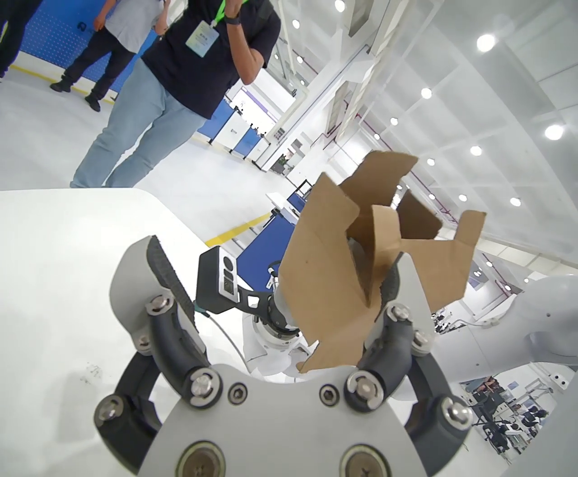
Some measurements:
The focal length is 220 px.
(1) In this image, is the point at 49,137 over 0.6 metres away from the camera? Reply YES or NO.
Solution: YES
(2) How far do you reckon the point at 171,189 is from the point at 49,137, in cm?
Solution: 99.5 centimetres
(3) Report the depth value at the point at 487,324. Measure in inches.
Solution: 13.6 inches
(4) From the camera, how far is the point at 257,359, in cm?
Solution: 31.2 centimetres
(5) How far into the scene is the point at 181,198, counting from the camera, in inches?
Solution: 89.9 inches
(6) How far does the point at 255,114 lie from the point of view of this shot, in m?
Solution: 5.941 metres
